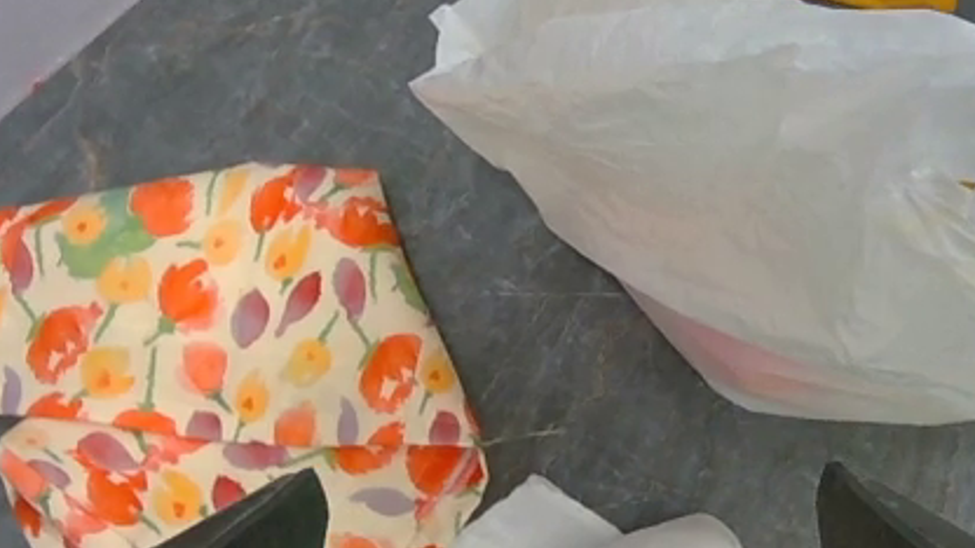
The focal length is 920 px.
<question>Is the plastic bag at column 755, row 153 leftward or rightward of the gripper?</question>
<answer>From the hand's current position, the plastic bag at column 755, row 153 is to the right.</answer>
<question>How far forward along the tool axis does the plastic bag at column 755, row 153 sit relative to the gripper's fingertips?</question>
<answer>The axial distance from the jaws to the plastic bag at column 755, row 153 is 14.2 centimetres.</answer>
